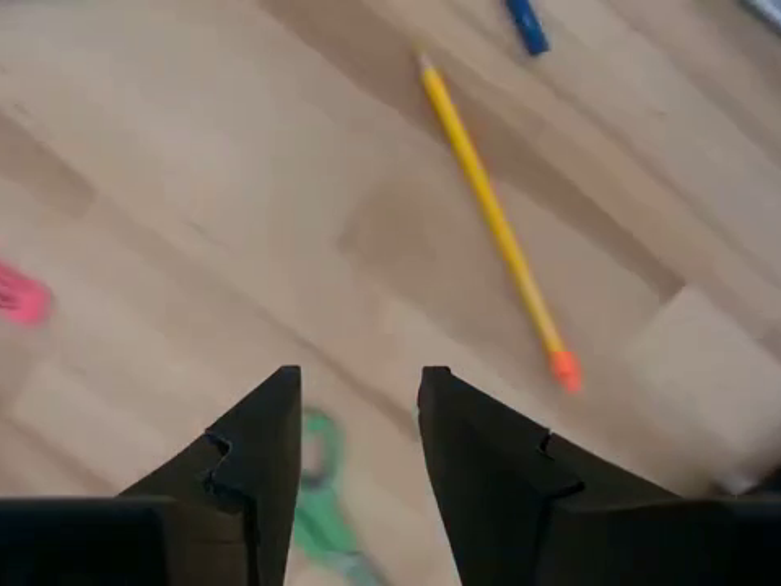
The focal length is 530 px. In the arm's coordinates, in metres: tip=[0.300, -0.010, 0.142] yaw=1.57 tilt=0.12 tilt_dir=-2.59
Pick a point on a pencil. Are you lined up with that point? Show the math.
Pencil: at (565, 365)
Going straight down, the gripper lands at: (357, 253)
Offset right in the picture ≈ 0.106 m
Offset up in the picture ≈ -0.056 m
Picture right, in the arm's axes = (cos(yaw), sin(yaw)) = (cos(1.57), sin(1.57)) = (0.001, 1.000)
Picture up, in the arm's axes = (-sin(yaw), cos(yaw)) = (-1.000, 0.001)
Move = offset right × picture right + offset up × picture up = 0.106 × (0.001, 1.000) + (-0.056) × (-1.000, 0.001) = (0.056, 0.106) m
Target = tip + move = (0.300, -0.010) + (0.056, 0.106) = (0.356, 0.096) m
Length of the move = √(0.056² + 0.106²) = 0.120 m
Lined up (within 0.02 m)? 0.120 ≥ 0.02, so no
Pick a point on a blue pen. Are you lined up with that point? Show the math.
Blue pen: at (532, 46)
Going straight down, the gripper lands at: (357, 253)
Offset right in the picture ≈ 0.073 m
Offset up in the picture ≈ 0.092 m
Picture right, in the arm's axes = (cos(yaw), sin(yaw)) = (cos(1.57), sin(1.57)) = (0.001, 1.000)
Picture up, in the arm's axes = (-sin(yaw), cos(yaw)) = (-1.000, 0.001)
Move = offset right × picture right + offset up × picture up = 0.073 × (0.001, 1.000) + 0.092 × (-1.000, 0.001) = (-0.092, 0.073) m
Target = tip + move = (0.300, -0.010) + (-0.092, 0.073) = (0.208, 0.063) m
Length of the move = √((-0.092)² + 0.073²) = 0.117 m
Lined up (within 0.02 m)? 0.117 ≥ 0.02, so no
